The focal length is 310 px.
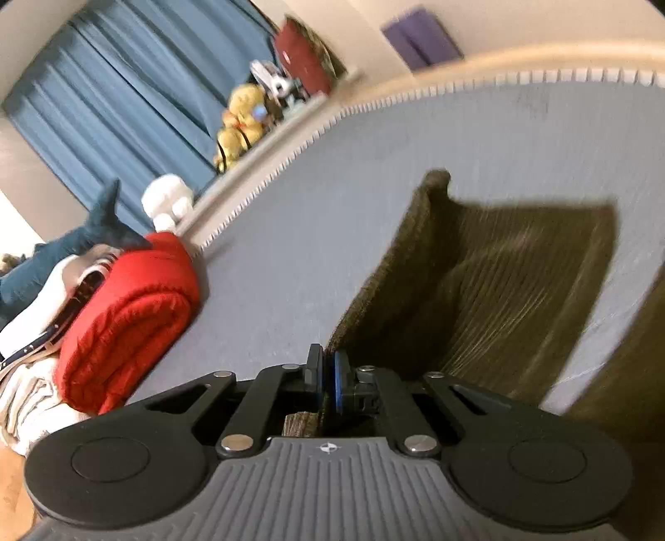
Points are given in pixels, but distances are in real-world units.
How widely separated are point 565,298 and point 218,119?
188.5 centimetres

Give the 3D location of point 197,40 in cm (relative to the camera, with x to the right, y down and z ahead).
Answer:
(-82.5, -148.5, 135.8)

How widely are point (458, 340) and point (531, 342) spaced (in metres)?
0.056

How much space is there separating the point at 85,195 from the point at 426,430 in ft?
7.170

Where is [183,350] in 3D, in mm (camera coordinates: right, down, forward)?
(-348, 164, 662)

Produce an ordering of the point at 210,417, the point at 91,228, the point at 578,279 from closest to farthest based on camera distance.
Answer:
1. the point at 210,417
2. the point at 578,279
3. the point at 91,228

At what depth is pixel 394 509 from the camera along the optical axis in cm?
4.0

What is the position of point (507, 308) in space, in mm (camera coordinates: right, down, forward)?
(132, 21, 205)

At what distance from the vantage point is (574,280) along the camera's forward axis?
0.595 feet

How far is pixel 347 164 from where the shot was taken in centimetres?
74.2

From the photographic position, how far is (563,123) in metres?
0.316

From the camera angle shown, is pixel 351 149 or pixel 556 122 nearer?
pixel 556 122

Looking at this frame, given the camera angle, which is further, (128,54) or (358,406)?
(128,54)

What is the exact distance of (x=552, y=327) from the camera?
17.6 centimetres

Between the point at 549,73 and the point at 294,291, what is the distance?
0.643 meters

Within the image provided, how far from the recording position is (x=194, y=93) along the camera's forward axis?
147.3 cm

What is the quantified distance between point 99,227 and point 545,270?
3.231 feet

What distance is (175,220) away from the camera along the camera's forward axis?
121.0cm

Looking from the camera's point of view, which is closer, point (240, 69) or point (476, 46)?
point (476, 46)

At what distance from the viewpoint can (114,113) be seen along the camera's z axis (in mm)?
1348

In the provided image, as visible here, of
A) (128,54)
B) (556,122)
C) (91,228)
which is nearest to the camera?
(556,122)

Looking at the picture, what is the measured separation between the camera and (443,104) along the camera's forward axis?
63.0 centimetres

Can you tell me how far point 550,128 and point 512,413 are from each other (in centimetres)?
46.0
